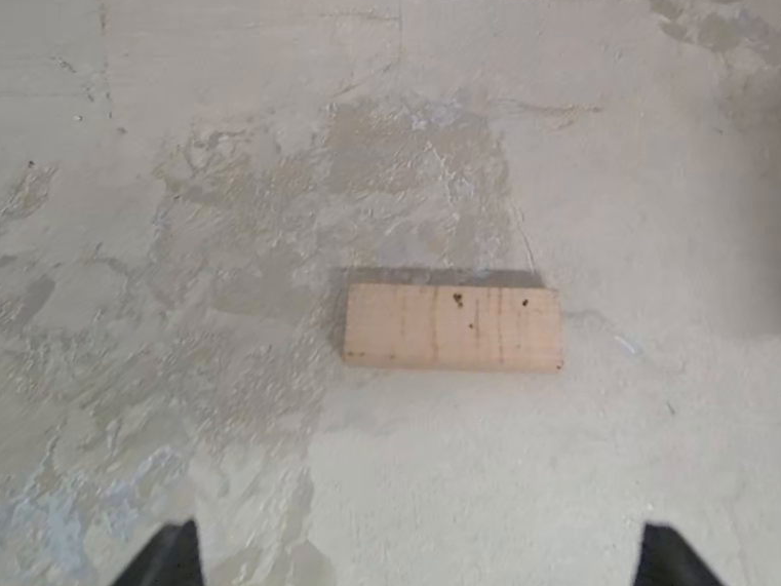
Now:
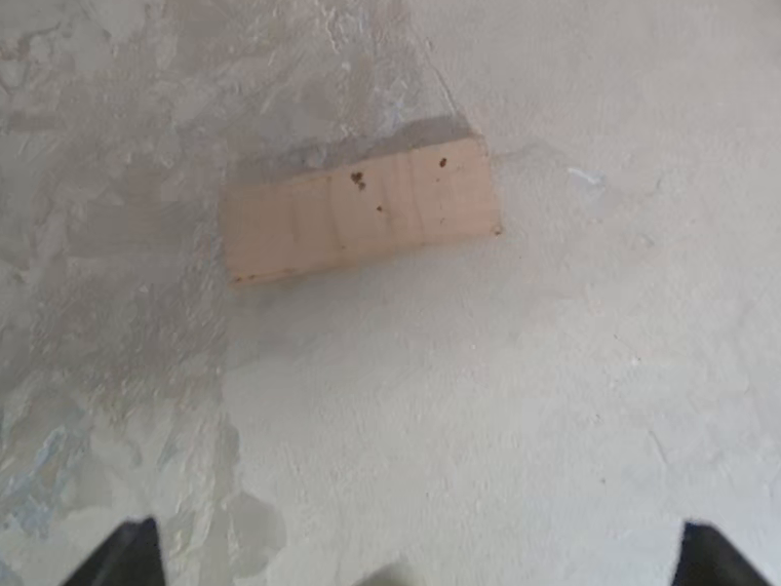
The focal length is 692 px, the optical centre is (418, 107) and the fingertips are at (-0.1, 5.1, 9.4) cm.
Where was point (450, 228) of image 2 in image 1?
[523, 354]
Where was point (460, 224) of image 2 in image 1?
[531, 353]
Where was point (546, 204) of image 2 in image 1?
[594, 359]
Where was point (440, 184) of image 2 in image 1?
[521, 318]
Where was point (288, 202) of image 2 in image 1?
[401, 302]
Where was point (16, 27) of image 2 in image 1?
[211, 125]
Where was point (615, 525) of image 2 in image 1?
out of view
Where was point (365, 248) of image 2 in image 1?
[454, 355]
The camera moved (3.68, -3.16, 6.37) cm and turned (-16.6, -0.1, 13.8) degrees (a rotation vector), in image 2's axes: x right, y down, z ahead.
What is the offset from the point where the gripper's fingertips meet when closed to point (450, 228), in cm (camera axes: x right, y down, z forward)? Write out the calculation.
Same point in image 1: (523, 354)
Lens distortion: small, but non-square pixels can throw off triangulation
Estimated depth ≈ 18.2 cm
Right of the camera ≈ 0.8 cm
Down from the camera ≈ 3.0 cm
Offset = (right, down, depth) − fingertips = (0.8, 3.0, 18.2) − (-0.1, 5.1, 9.4) = (0.9, -2.1, 8.8) cm
Between the fingers? no
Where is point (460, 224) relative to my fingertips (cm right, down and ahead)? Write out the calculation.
Same point in image 1: (531, 353)
Lens distortion: small, but non-square pixels can throw off triangulation
Estimated depth ≈ 18.2 cm
Right of the camera ≈ 1.1 cm
Down from the camera ≈ 2.9 cm
Offset = (right, down, depth) − fingertips = (1.1, 2.9, 18.2) − (-0.1, 5.1, 9.4) = (1.2, -2.2, 8.8) cm
Between the fingers? no
